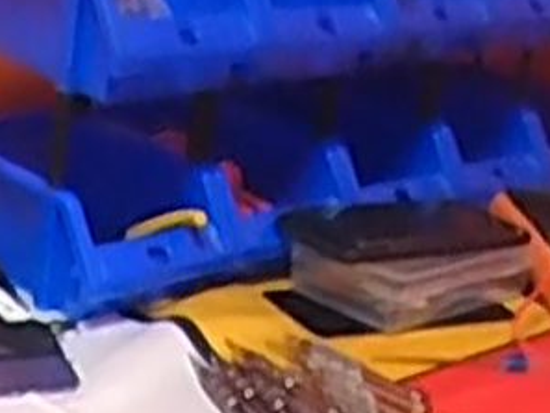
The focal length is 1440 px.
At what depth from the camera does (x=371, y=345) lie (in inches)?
32.18

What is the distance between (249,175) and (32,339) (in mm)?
238

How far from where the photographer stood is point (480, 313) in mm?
902

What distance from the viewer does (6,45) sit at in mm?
795

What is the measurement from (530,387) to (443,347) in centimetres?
5.5

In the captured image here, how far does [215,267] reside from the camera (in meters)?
0.861

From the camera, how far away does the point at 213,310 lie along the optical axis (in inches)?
32.11

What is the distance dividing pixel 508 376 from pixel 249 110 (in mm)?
239

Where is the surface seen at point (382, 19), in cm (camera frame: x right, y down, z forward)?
(6.5, -11.4, 89.2)

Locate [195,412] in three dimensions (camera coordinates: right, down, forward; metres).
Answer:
(-0.039, 0.100, 0.696)

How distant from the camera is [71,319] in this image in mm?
792

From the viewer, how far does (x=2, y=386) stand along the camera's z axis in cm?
69.4

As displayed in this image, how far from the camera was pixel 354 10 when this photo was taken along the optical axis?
2.862 feet

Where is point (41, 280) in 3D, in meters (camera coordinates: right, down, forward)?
(-0.131, 0.042, 0.801)

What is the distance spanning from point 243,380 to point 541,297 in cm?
25.3

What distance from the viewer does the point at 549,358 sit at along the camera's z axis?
0.826 m
